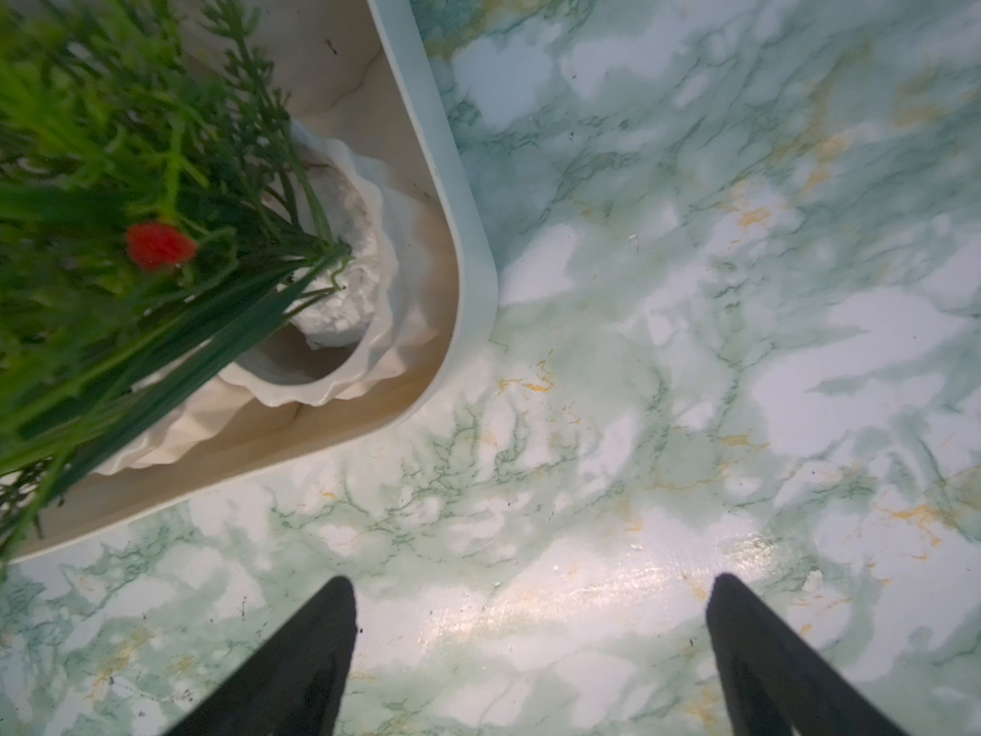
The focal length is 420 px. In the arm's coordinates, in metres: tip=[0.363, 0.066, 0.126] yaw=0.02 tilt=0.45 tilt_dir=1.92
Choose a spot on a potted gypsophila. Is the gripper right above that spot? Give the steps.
Potted gypsophila: at (119, 239)
Going straight down, the gripper lands at: (558, 462)
Gap right in the picture ≈ -0.077 m
Gap up in the picture ≈ 0.074 m
Picture right, in the arm's axes = (cos(yaw), sin(yaw)) = (cos(0.02), sin(0.02)) = (1.000, 0.020)
Picture up, in the arm's axes = (-sin(yaw), cos(yaw)) = (-0.020, 1.000)
Move = gap right × picture right + gap up × picture up = -0.077 × (1.000, 0.020) + 0.074 × (-0.020, 1.000) = (-0.078, 0.072) m
Target = tip + move = (0.363, 0.066) + (-0.078, 0.072) = (0.285, 0.138) m
Distance to move = √((-0.078)² + 0.072²) = 0.106 m
Lined up (within 0.02 m)? 0.106 ≥ 0.02, so no
